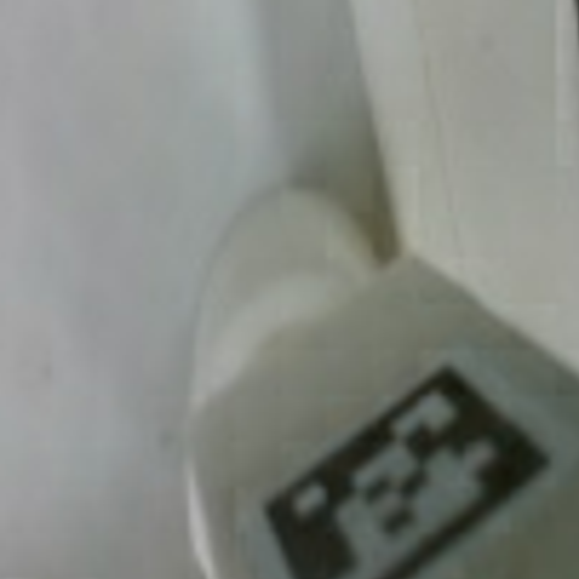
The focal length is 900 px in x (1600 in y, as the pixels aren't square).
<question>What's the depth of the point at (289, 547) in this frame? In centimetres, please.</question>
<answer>Roughly 8.2 centimetres</answer>
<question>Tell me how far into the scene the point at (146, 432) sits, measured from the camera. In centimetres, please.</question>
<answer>Roughly 15.2 centimetres</answer>
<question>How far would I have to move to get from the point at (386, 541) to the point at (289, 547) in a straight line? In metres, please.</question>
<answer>Roughly 0.011 metres</answer>
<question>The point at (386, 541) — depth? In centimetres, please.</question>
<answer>Roughly 7.5 centimetres</answer>
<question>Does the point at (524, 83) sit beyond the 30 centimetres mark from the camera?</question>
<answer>No</answer>
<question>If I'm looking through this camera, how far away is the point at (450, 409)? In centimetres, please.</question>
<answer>Roughly 8.0 centimetres</answer>
